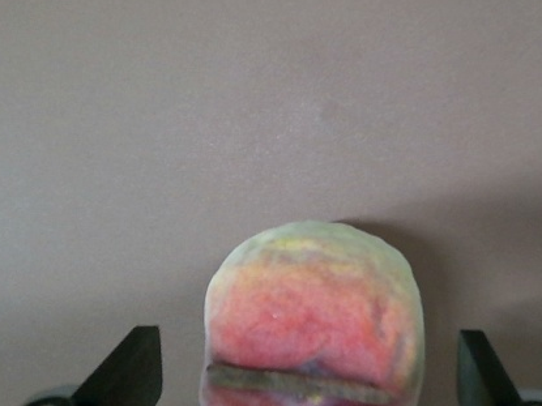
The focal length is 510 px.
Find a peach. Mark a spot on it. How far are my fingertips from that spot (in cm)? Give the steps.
Where the fingertips would meet: at (313, 341), depth ≈ 16.4 cm
Peach: at (312, 371), depth ≈ 14.0 cm
Ahead = object depth - fingertip depth = 14.0 - 16.4 = -2.4 cm
Right of the fingertips ≈ 0.1 cm
Down from the fingertips ≈ 0.0 cm
Total distance = √(ahead² + right² + down²) = √((-2.4)² + 0.1² + 0.0²) = 2.4 cm
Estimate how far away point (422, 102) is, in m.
0.197
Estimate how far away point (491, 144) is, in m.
0.192
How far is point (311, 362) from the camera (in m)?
0.140
